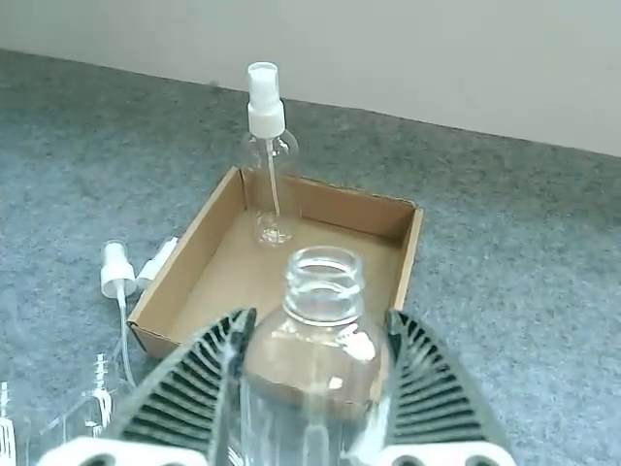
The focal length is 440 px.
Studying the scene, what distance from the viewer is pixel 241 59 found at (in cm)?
46.2

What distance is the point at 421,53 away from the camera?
408 mm

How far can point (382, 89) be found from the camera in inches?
17.49

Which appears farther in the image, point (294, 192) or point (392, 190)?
point (392, 190)

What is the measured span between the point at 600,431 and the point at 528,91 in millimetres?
290

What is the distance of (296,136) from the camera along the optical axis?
1.436ft

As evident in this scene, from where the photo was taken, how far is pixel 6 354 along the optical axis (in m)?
0.284

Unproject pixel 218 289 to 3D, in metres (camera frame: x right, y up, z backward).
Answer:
(-0.075, -0.041, -0.317)

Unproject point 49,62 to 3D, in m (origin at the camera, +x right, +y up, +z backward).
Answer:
(-0.321, 0.202, -0.517)

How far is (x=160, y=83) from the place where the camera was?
1.620 feet

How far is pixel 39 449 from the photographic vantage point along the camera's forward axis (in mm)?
248

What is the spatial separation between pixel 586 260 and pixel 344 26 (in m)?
0.291

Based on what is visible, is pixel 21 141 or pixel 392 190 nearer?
pixel 392 190

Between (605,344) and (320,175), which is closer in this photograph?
(605,344)

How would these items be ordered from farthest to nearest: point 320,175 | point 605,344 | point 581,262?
point 320,175
point 581,262
point 605,344

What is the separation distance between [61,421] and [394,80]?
388 mm

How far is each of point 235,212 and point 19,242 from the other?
169 millimetres

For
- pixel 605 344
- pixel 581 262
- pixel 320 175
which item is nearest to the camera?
pixel 605 344

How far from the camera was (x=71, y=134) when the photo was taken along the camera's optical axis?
43.1 cm

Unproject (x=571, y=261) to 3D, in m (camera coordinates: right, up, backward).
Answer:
(0.195, -0.022, -0.343)

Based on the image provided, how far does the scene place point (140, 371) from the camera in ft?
0.913

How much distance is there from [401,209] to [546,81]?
199mm

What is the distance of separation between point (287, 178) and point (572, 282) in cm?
22.7
